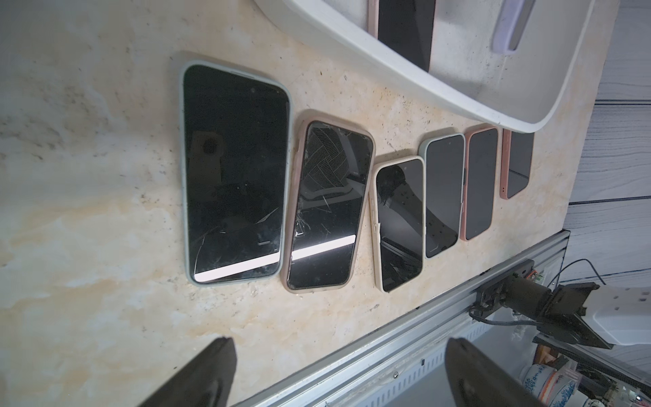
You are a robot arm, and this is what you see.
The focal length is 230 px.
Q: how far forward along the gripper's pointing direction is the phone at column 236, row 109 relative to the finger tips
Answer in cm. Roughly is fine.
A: 12cm
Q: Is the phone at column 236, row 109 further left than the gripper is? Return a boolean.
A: true
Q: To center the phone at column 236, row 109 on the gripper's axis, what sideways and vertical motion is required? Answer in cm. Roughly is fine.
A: left 7cm, then up 8cm
